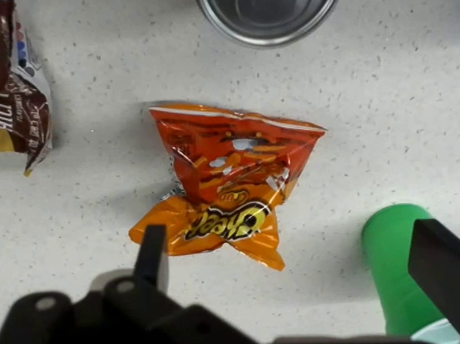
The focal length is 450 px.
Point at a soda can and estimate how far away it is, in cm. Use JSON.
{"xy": [268, 2], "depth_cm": 16.5}
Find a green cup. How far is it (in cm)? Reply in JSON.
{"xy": [395, 268], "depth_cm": 32.1}
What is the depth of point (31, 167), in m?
0.277
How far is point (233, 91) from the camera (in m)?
0.298
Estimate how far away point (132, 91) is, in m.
0.295
